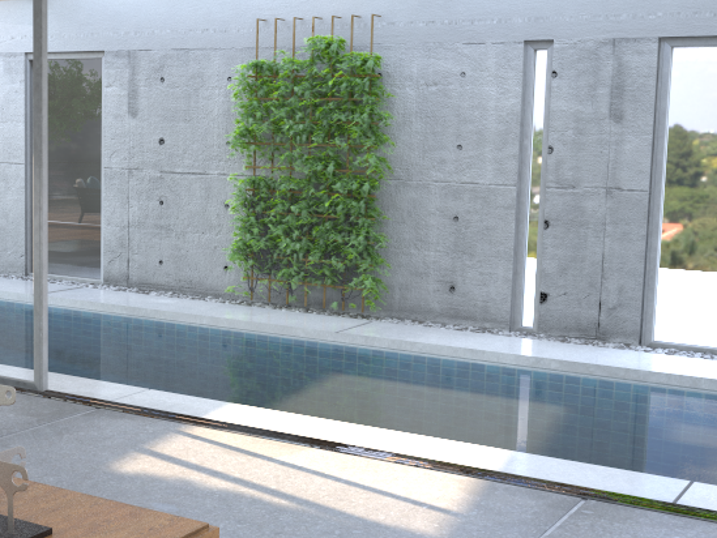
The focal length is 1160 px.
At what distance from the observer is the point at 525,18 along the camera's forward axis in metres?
9.92

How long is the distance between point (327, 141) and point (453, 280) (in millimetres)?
1701

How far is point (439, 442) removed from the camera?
6.54 m

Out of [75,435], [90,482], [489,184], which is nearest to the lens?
[90,482]

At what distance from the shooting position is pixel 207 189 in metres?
11.5

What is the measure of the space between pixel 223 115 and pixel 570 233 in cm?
361

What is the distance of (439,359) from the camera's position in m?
9.23

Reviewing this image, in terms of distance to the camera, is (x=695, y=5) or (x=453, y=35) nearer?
(x=695, y=5)

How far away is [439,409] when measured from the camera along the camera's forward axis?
7.57 meters

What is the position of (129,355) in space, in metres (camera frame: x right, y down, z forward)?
(-1.78, 0.68, 8.89)

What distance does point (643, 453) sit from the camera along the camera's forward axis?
6724 mm

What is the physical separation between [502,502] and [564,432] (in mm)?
1691

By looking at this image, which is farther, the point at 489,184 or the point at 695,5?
the point at 489,184

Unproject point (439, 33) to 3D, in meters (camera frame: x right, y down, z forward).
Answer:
(0.70, -2.06, 10.27)

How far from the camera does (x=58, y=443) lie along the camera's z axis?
6.14m

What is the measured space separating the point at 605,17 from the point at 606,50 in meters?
0.26

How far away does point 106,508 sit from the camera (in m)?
4.08

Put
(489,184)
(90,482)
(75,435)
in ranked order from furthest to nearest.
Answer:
(489,184) > (75,435) > (90,482)

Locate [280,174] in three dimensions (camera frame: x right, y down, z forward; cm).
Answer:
(-76, -91, 1113)

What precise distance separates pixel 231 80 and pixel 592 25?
3.51m

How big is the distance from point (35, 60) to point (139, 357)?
8.83ft

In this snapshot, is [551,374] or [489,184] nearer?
[551,374]

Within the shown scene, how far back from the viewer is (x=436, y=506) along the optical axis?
5414 mm
